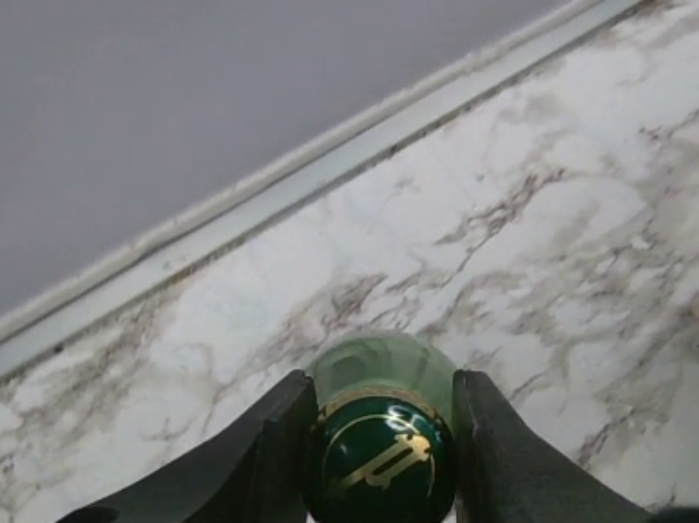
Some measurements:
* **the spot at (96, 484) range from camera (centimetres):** 45
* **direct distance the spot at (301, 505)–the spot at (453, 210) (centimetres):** 37
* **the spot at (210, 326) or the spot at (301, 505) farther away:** spot at (210, 326)
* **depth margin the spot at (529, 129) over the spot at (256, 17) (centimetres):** 10
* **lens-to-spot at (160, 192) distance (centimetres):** 47
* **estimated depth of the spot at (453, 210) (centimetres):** 48
